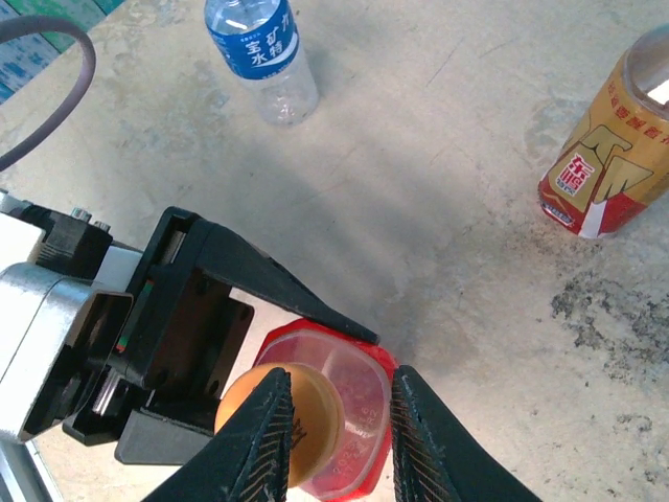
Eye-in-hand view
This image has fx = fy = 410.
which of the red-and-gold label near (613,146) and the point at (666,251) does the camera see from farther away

The point at (666,251) is deeper.

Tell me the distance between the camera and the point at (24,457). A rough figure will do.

Somewhere near 0.34 metres.

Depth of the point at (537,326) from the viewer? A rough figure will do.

That's 0.30 metres.

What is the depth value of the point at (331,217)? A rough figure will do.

Roughly 0.36 metres.

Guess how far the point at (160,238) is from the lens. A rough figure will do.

0.17 metres, roughly.

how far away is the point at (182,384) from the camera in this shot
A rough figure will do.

Roughly 0.18 metres from the viewpoint.

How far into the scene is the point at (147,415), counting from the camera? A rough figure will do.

I'd estimate 0.16 metres.

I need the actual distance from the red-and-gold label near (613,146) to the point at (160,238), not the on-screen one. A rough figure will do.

About 0.24 metres.

